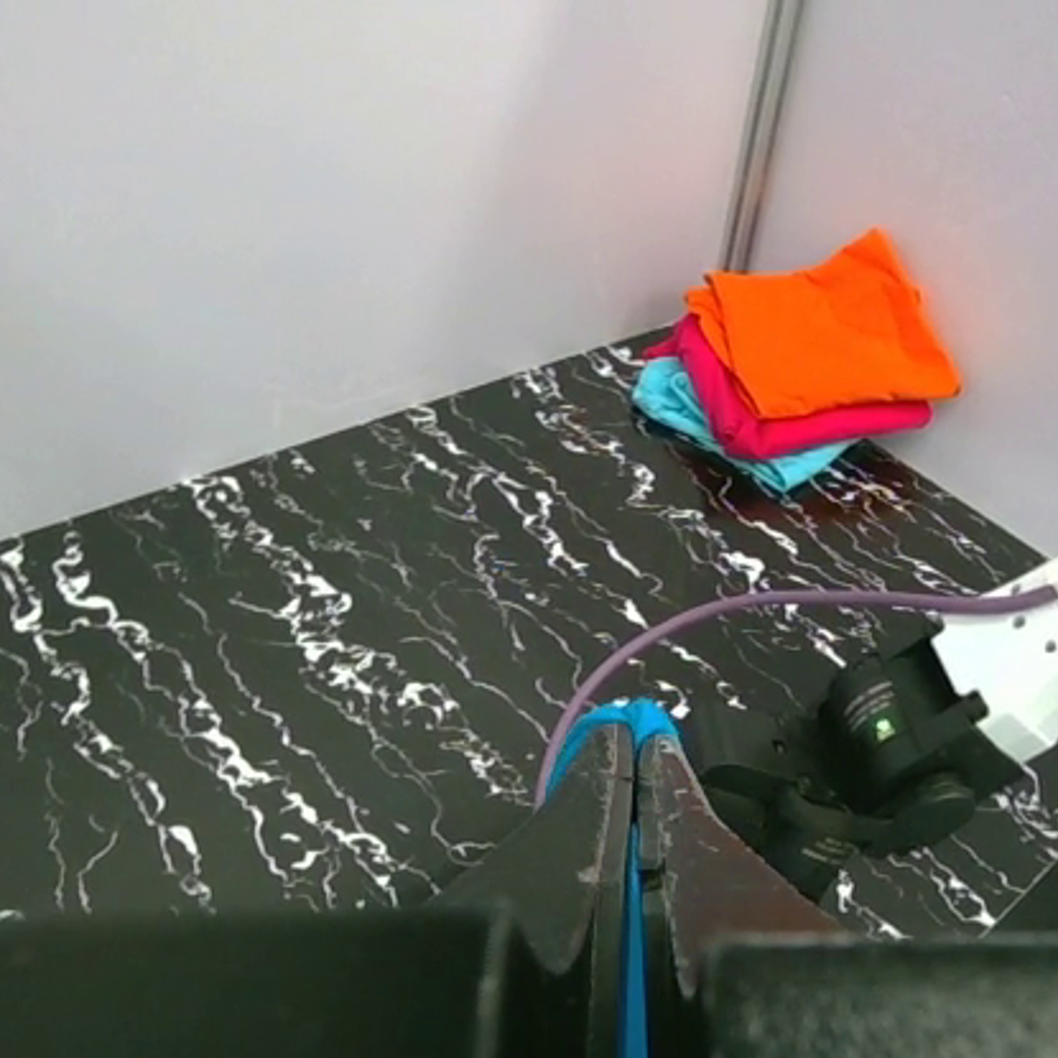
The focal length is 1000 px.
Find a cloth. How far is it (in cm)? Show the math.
Position in the image: (837, 332)
Edges: (725, 364), (921, 310)
Size in the image = sqrt((921 - 725)^2 + (364 - 310)^2) = 203 px
Actual size: about 21.2 cm
Distance = focal length * actual size / size in the image = 1000 * 21.2 / 203 = 104.4 cm
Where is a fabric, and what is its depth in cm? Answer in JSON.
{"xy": [740, 432], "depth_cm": 93.9}
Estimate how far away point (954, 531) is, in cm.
95.9
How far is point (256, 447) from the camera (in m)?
0.885
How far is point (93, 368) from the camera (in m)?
0.742
